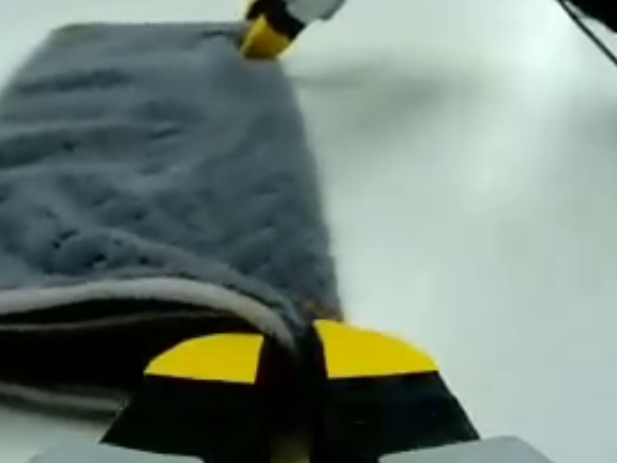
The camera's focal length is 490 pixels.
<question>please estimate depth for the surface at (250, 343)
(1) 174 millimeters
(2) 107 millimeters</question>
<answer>2</answer>
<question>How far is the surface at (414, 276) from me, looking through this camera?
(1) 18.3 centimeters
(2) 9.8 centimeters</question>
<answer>1</answer>
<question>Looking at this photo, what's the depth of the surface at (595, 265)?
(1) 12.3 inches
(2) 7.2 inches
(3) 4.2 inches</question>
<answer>2</answer>
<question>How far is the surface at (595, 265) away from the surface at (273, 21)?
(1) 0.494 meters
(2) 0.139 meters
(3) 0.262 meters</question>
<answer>3</answer>
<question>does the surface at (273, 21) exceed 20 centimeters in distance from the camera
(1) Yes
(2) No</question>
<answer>1</answer>
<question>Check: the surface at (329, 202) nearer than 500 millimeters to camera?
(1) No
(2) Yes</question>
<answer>2</answer>
